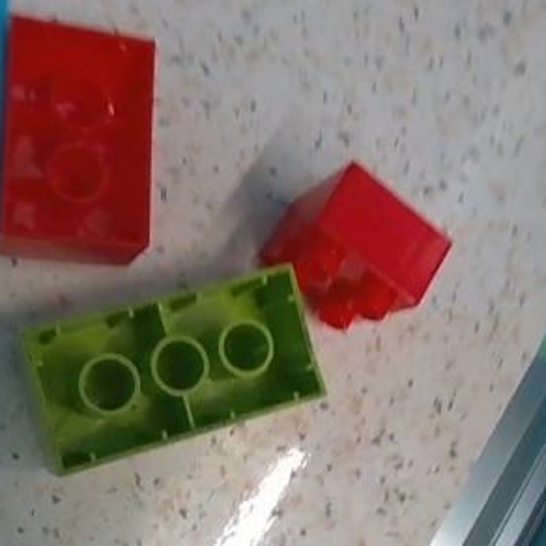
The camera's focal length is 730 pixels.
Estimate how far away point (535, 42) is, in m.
0.221
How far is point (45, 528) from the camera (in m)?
0.169
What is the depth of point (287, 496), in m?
0.187
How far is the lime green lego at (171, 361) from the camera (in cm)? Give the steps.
Real size ≈ 3.0 cm
Endpoints: (156, 300), (190, 434)
Size in pixels = sqrt((190 - 156)^2 + (434 - 300)^2) = 138 px
Distance from the camera = focal length * real size / size in pixels = 730 * 3.0 / 138 = 15.9 cm
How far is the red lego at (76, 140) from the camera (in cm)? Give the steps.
Real size ≈ 3.1 cm
Endpoints: (4, 135), (149, 145)
Size in pixels = sqrt((149 - 4)^2 + (145 - 135)^2) = 145 px
Distance from the camera = focal length * real size / size in pixels = 730 * 3.1 / 145 = 15.6 cm
